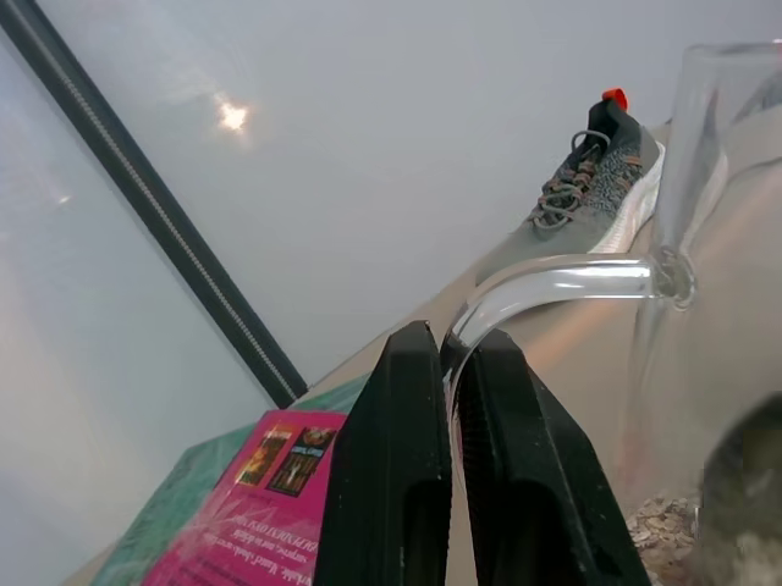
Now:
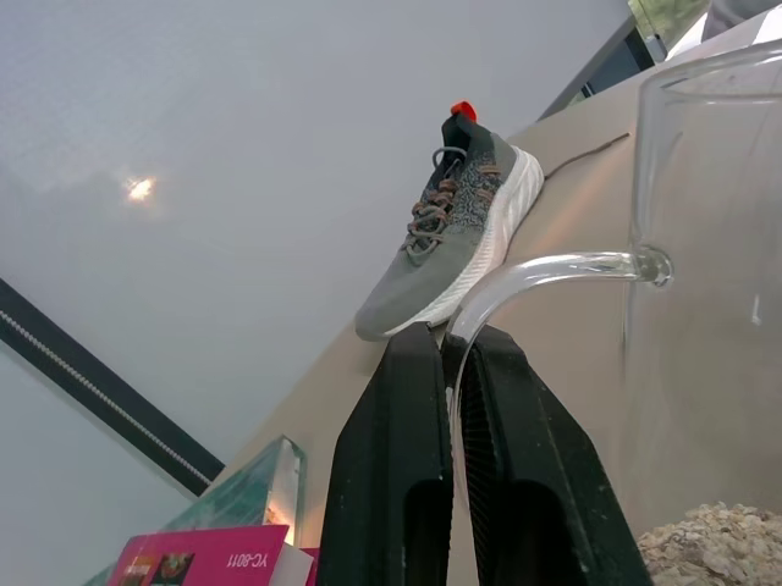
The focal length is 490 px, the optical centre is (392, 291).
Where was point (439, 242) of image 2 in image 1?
[570, 219]
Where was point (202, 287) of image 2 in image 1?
[318, 220]
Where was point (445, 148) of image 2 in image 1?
[588, 131]
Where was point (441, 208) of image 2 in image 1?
[578, 188]
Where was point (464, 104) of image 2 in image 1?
[618, 91]
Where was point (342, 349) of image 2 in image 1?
[446, 301]
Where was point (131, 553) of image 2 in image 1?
[270, 422]
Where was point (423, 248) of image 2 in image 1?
[549, 223]
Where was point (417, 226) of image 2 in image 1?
[547, 201]
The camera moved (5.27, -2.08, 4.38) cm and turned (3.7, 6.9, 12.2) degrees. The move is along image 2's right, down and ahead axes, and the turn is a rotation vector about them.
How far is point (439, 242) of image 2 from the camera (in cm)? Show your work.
Same point in image 1: (570, 219)
Lens distortion: small
With the camera's turn undone = (570, 219) rotated by (-3.7, -6.9, -12.2) degrees = (490, 224)
Parallax in x = 490 - 439 = 51 px
Pixels from centre = 490 - 392 = 98 px
Depth = (focal length * move right - pixels from centre * move ahead) / parallax = (490 * 5.27 - 98 * 4.38) / 51 = (2582.3 - 429.24) / 51 = 2153.06 / 51 = 42.2 cm
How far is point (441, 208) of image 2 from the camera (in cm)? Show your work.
Same point in image 1: (578, 188)
Lens distortion: small
With the camera's turn undone = (578, 188) rotated by (-3.7, -6.9, -12.2) degrees = (490, 194)
Parallax in x = 490 - 441 = 49 px
Pixels from centre = 490 - 392 = 98 px
Depth = (focal length * move right - pixels from centre * move ahead) / parallax = (490 * 5.27 - 98 * 4.38) / 49 = (2582.3 - 429.24) / 49 = 2153.06 / 49 = 43.9 cm
